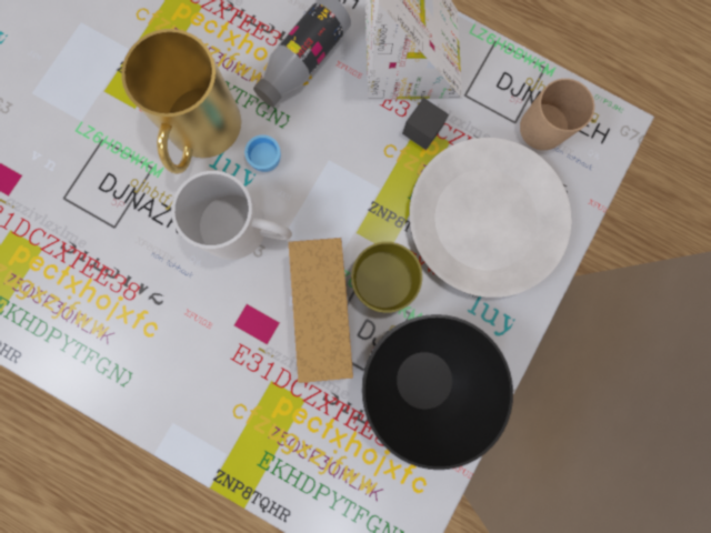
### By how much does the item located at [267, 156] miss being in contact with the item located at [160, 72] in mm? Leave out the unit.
20

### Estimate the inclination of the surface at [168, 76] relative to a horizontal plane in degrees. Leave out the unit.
90

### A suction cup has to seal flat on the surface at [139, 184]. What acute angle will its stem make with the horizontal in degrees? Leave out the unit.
90

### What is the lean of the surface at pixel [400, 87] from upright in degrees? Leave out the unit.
0

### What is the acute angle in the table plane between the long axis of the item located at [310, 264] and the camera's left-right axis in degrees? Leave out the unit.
85

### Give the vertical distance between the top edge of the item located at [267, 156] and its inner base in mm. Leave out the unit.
13

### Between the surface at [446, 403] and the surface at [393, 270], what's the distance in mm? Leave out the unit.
157

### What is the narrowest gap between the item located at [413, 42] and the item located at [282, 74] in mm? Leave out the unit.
18

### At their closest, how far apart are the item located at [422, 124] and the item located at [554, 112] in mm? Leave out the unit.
90

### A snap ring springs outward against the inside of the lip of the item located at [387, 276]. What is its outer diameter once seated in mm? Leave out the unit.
70

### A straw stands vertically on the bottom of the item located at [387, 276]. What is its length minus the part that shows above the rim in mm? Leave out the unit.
38

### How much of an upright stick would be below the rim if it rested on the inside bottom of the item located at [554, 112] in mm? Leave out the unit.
52

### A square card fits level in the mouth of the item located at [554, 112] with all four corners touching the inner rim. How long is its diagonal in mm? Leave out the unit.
56

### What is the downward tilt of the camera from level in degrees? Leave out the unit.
83

